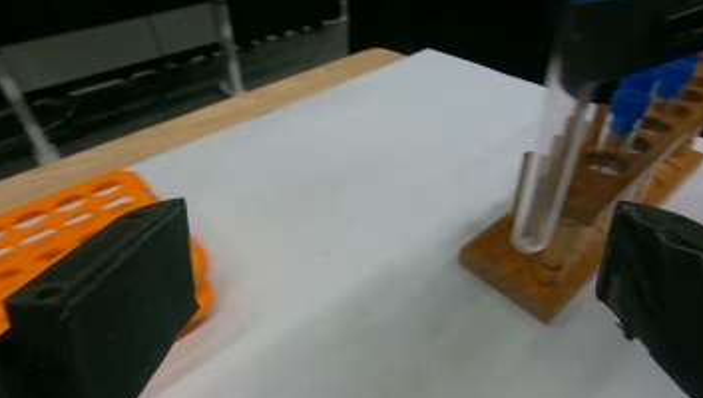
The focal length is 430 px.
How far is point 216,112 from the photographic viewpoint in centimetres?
51.0

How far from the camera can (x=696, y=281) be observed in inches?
2.59

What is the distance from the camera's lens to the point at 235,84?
71.80 inches

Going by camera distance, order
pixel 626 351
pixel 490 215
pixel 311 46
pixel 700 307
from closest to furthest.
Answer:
pixel 700 307 → pixel 626 351 → pixel 490 215 → pixel 311 46

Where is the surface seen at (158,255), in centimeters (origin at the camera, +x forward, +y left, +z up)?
(7.7, 3.4, -1.0)

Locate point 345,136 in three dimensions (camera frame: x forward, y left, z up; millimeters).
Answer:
(423, 6, 61)

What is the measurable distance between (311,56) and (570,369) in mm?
2226

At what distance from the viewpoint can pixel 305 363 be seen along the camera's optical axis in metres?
0.236

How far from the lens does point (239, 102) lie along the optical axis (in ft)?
1.729

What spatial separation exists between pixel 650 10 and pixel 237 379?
9.15 inches

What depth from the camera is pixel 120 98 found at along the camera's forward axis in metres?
1.905

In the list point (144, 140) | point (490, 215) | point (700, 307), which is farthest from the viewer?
point (144, 140)

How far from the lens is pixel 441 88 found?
0.503m

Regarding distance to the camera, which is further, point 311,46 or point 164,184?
point 311,46

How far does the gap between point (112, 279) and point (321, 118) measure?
0.399m

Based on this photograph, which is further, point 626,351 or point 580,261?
point 580,261

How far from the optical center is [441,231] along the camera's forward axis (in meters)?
0.316

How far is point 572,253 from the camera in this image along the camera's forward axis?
248 mm

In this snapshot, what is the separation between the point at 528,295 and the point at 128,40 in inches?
67.88

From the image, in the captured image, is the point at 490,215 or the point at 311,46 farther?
the point at 311,46

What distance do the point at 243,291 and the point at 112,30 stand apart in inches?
63.13

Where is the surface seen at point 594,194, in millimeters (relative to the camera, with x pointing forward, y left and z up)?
(210, -119, 2)

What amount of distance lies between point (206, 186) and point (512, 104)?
1.074 ft
